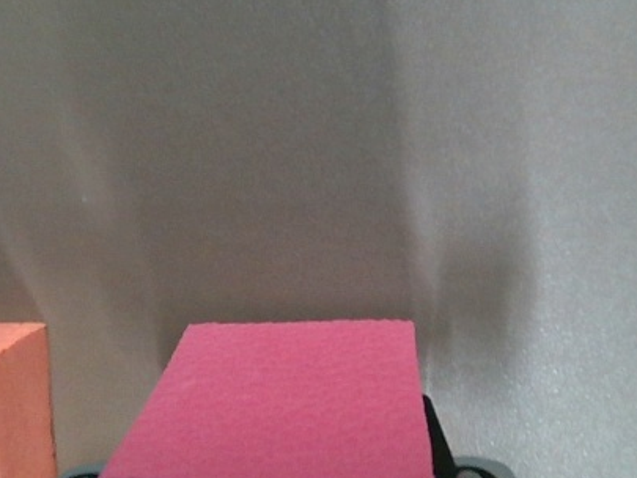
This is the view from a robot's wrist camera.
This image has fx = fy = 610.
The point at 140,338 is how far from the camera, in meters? 0.178 meters
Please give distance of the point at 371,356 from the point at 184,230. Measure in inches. 2.5 inches
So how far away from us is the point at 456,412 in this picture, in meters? 0.168 meters
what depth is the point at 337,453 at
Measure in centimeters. 11.0 centimeters
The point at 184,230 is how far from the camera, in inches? 6.7 inches
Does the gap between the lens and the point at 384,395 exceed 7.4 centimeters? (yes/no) Yes
